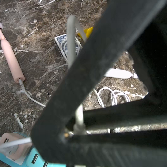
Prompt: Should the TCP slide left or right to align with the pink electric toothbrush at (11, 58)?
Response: left

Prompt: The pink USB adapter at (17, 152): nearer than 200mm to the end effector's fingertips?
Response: yes

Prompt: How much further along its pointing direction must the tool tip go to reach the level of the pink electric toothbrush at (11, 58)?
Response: 228mm

